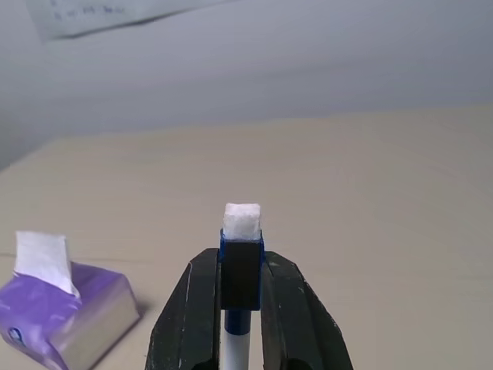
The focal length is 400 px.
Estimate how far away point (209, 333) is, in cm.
8.5
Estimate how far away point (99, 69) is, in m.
1.531
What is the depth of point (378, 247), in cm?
46.4
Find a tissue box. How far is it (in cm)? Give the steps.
Position in the image: (65, 330)
Edges: (22, 351), (101, 269)
Apparent span = √((101 − 22)² + (351 − 269)²) = 114 px
True span ≈ 10.9 cm
Distance from the camera = focal length × true span / apparent span = 400 × 10.9 / 114 = 38.2 cm
